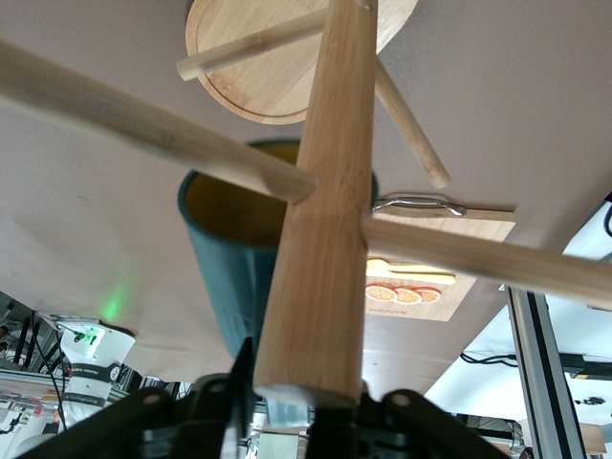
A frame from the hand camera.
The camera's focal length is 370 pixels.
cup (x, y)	<230, 278>
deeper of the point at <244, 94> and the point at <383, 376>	point at <383, 376>
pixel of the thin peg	<143, 120>
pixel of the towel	no towel in view
